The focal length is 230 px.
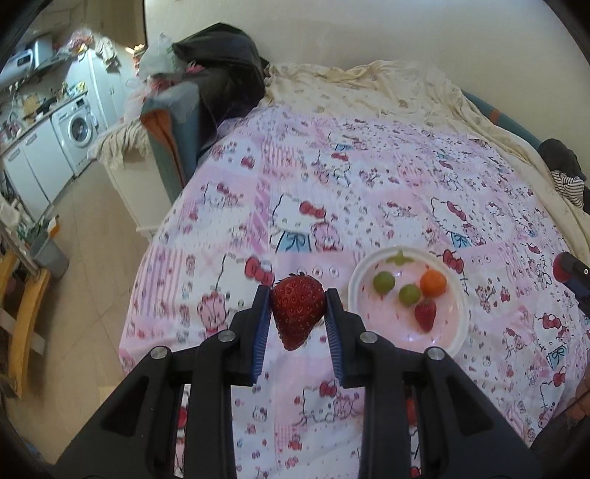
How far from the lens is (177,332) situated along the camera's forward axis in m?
0.231

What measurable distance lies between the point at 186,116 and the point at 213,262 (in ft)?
1.025

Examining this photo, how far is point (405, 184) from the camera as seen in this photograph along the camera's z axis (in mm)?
466

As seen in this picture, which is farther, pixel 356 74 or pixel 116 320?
pixel 356 74

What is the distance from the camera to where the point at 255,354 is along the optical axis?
72 millimetres

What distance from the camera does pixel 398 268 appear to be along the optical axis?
330 millimetres

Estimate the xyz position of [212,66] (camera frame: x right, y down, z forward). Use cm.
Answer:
(-37.7, -76.2, 75.6)

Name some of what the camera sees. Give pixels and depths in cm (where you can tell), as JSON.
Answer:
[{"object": "washing machine", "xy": [79, 133]}, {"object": "large red strawberry", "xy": [298, 313], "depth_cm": 10.2}, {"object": "cream sheet", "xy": [369, 85], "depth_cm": 105.7}, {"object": "white plate", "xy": [463, 317], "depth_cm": 25.3}, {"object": "wooden chair", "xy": [26, 313]}, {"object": "black bag", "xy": [221, 59], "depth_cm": 75.0}]

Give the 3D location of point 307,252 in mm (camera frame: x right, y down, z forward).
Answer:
(16, 22, 321)

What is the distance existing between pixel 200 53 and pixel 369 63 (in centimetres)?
104.2

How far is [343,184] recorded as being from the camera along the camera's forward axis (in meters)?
0.448

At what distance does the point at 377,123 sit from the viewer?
2.330 ft

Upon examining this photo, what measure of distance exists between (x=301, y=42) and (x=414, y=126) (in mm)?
946

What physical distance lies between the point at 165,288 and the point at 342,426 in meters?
0.277

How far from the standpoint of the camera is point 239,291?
0.272m

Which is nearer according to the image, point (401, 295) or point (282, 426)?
point (282, 426)

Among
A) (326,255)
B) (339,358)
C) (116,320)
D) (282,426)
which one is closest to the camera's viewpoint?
(339,358)

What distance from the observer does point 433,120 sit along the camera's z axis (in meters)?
0.862
